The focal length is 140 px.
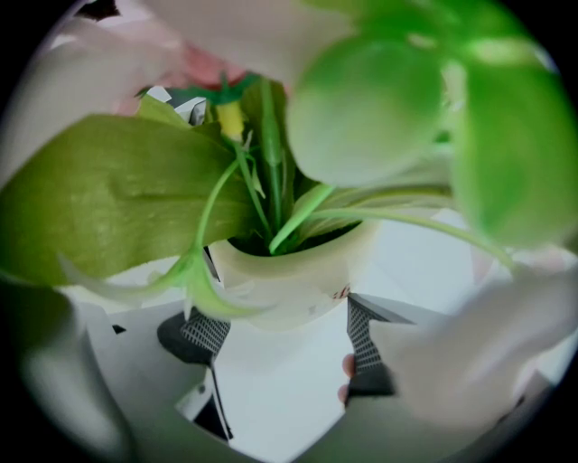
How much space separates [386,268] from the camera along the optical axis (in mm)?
353

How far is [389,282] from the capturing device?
0.334 metres

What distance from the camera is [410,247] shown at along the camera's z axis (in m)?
0.300

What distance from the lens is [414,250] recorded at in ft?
0.951

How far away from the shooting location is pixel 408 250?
0.304 metres

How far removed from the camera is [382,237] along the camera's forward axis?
0.370 metres
